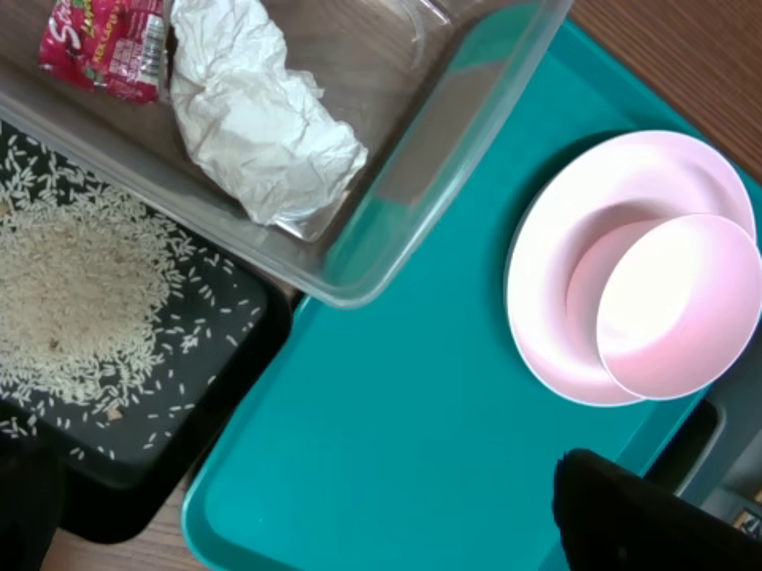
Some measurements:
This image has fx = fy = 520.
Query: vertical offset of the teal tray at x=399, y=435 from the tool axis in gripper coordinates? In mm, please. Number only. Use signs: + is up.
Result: -180
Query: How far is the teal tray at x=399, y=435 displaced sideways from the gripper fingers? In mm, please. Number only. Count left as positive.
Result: -61
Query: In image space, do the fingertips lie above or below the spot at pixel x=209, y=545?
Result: above
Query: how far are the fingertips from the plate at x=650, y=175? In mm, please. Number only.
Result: 349
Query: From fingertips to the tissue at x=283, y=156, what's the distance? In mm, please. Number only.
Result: 191
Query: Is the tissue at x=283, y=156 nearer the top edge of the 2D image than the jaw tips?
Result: yes
